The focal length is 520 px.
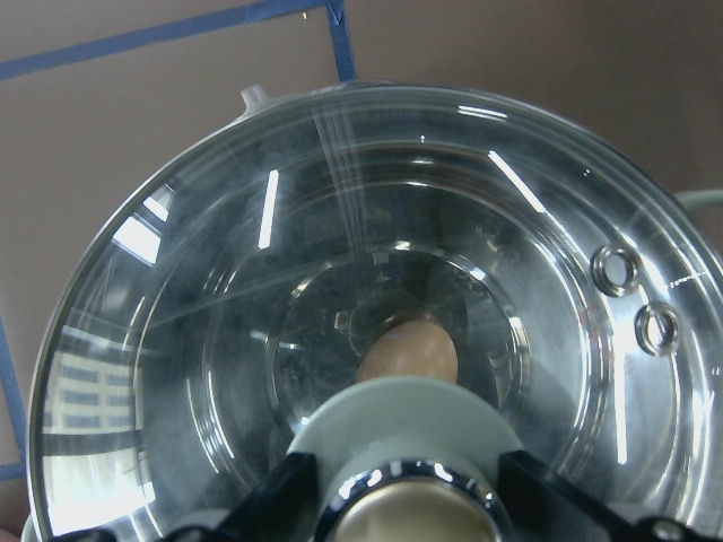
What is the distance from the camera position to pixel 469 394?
160mm

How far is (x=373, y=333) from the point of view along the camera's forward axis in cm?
26.4

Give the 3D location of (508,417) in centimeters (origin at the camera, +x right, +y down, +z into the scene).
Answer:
(7.0, 7.5, 26.0)

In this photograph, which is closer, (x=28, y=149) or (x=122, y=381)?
(x=122, y=381)

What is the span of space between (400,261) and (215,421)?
0.12 metres

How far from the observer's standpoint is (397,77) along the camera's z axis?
0.29 metres

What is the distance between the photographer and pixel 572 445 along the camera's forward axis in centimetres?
23.7

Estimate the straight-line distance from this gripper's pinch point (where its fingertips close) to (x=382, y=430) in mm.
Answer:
18

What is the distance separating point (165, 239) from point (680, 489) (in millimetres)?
208

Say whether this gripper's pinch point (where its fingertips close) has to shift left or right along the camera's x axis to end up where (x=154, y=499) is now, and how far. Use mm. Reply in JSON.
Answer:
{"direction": "left", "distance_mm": 96}

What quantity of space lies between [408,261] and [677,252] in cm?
11.8

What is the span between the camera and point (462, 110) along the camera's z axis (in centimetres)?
17.4

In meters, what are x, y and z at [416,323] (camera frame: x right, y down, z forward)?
(0.023, 0.027, 0.247)

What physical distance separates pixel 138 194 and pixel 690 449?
213 mm

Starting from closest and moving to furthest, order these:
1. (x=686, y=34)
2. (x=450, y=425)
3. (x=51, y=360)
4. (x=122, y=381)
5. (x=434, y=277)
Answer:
(x=450, y=425)
(x=51, y=360)
(x=122, y=381)
(x=434, y=277)
(x=686, y=34)

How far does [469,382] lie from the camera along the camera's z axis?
26.5 centimetres

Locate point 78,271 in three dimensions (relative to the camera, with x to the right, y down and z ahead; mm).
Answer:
(-96, 1, 172)

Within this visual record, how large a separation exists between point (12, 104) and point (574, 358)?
0.34 m

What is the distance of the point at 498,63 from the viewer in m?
0.29

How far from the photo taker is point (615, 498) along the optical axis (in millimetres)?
212

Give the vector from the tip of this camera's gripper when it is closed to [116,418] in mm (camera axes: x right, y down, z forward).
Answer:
(-106, -3, 37)

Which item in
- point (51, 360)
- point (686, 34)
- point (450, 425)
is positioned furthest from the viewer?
point (686, 34)

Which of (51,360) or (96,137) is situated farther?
(96,137)

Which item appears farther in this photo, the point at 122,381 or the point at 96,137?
the point at 96,137

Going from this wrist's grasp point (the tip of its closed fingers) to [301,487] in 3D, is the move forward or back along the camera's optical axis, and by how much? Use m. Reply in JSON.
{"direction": "back", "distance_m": 0.028}

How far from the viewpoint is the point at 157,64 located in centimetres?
29.7

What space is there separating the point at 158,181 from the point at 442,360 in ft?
0.47
